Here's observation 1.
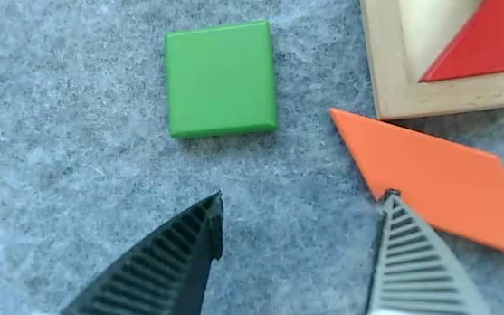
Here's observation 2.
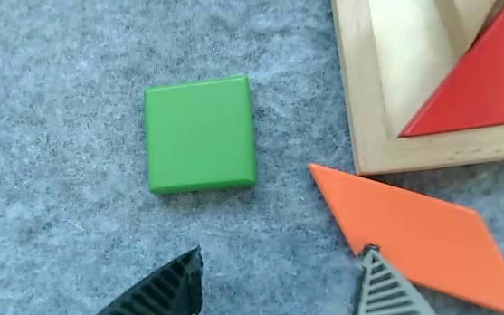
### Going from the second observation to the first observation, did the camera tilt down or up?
down

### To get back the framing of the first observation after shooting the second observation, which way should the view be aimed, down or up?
down

